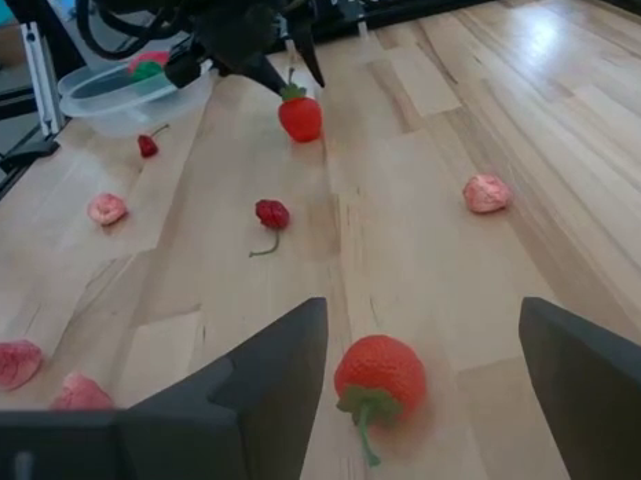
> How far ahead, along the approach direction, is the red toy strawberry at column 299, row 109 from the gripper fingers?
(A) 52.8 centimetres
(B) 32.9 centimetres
B
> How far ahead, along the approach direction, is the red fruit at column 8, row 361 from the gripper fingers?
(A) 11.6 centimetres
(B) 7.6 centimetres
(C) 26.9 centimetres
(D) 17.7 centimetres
A
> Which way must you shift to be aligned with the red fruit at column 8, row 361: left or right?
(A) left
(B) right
A
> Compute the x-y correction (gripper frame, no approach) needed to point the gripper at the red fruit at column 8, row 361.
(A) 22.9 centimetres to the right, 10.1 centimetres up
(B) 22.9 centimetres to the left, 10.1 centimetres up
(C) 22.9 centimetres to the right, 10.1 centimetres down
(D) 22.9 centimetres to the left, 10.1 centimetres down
D
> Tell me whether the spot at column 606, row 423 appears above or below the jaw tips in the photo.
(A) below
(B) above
A
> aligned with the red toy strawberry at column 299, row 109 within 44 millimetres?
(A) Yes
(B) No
B
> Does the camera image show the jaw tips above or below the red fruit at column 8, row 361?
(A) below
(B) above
B
